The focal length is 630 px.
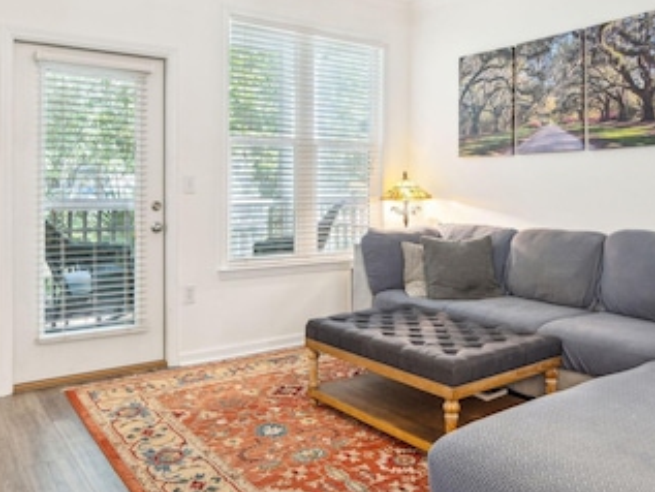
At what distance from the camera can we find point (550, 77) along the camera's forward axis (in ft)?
13.0

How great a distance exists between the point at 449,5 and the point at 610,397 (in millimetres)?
3597

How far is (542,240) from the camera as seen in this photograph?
3.78 metres

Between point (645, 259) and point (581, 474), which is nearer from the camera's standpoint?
point (581, 474)

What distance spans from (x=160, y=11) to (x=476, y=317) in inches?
106

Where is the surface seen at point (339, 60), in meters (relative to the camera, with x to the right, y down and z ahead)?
(0.10, -1.42, 4.75)

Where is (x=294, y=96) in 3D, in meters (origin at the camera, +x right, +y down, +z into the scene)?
(-0.24, -1.10, 4.54)

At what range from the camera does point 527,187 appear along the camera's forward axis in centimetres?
422

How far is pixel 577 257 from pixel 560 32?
1462 millimetres

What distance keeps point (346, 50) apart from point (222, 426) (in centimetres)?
294

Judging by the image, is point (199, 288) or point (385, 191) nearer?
point (199, 288)

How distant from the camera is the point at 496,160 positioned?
14.5ft

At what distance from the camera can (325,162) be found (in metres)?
4.76

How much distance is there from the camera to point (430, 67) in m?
4.90

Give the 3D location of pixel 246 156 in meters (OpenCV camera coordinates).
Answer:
(-0.55, -0.63, 4.39)

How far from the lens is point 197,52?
13.4 ft

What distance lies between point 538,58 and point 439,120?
101 centimetres

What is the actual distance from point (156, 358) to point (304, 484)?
1959 mm

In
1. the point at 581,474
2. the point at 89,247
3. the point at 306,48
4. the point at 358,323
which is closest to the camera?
the point at 581,474

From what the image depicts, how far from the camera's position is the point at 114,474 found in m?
2.66

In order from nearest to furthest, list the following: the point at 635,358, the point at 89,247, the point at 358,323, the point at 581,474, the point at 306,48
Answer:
the point at 581,474 → the point at 635,358 → the point at 358,323 → the point at 89,247 → the point at 306,48

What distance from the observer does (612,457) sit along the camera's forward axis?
60.4 inches

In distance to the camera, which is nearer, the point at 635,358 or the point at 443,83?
the point at 635,358
